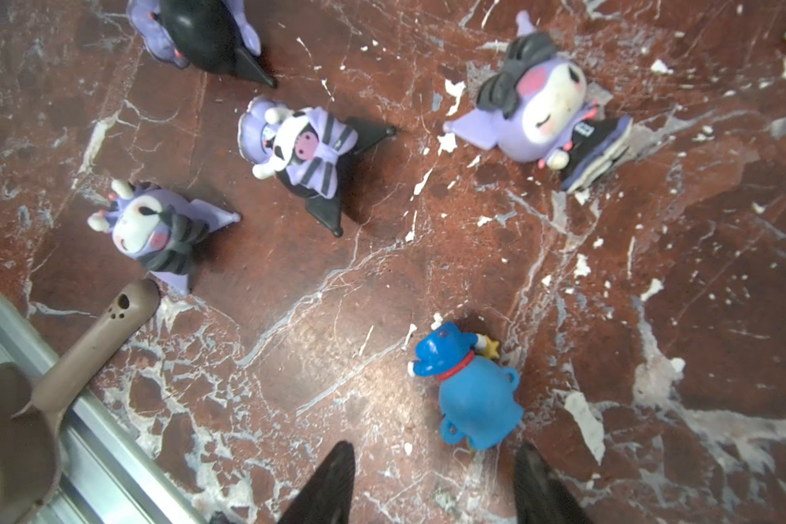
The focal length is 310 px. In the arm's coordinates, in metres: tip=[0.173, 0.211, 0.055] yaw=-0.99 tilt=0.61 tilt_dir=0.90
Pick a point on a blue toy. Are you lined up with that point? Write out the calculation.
Blue toy: pixel (482, 413)
Going straight down, the gripper lands at: (442, 423)
Gap right in the picture ≈ 0.016 m
Gap up in the picture ≈ 0.006 m
Picture right, in the arm's axes = (cos(yaw), sin(yaw)) = (cos(-0.99), sin(-0.99)) = (0.549, -0.836)
Picture up, in the arm's axes = (-sin(yaw), cos(yaw)) = (0.836, 0.549)
Move = gap right × picture right + gap up × picture up = 0.016 × (0.549, -0.836) + 0.006 × (0.836, 0.549) = (0.014, -0.010) m
Target = tip + move = (0.173, 0.211) + (0.014, -0.010) = (0.187, 0.201) m
Distance to move = √(0.014² + (-0.010)²) = 0.017 m
Lined up (within 0.02 m)? 0.017 < 0.02, so yes
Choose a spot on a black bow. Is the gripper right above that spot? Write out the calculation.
Black bow: pixel (531, 49)
Going straight down, the gripper lands at: (442, 423)
Gap right in the picture ≈ 0.037 m
Gap up in the picture ≈ 0.128 m
Picture right, in the arm's axes = (cos(yaw), sin(yaw)) = (cos(-0.99), sin(-0.99)) = (0.549, -0.836)
Picture up, in the arm's axes = (-sin(yaw), cos(yaw)) = (0.836, 0.549)
Move = gap right × picture right + gap up × picture up = 0.037 × (0.549, -0.836) + 0.128 × (0.836, 0.549) = (0.127, 0.039) m
Target = tip + move = (0.173, 0.211) + (0.127, 0.039) = (0.300, 0.250) m
Distance to move = √(0.127² + 0.039²) = 0.133 m
Lined up (within 0.02 m)? 0.133 ≥ 0.02, so no
